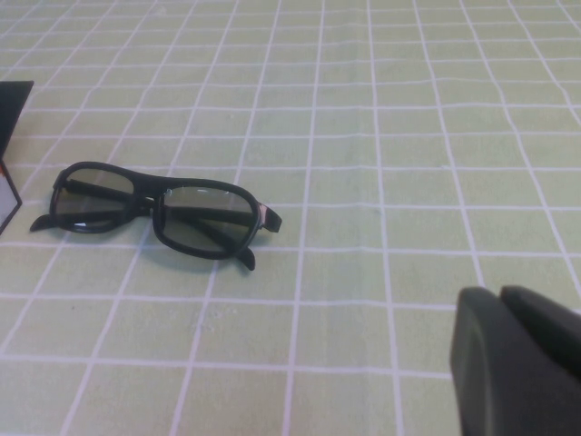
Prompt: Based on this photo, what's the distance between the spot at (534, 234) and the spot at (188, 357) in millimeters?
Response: The distance from the spot at (534, 234) to the spot at (188, 357) is 205 mm.

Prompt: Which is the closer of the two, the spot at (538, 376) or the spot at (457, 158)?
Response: Checking the spot at (538, 376) against the spot at (457, 158), the one with less depth is the spot at (538, 376).

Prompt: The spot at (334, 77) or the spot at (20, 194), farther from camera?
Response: For the spot at (334, 77) versus the spot at (20, 194), the deeper object is the spot at (334, 77).

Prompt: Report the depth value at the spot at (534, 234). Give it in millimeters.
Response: The distance from the camera to the spot at (534, 234) is 319 mm.

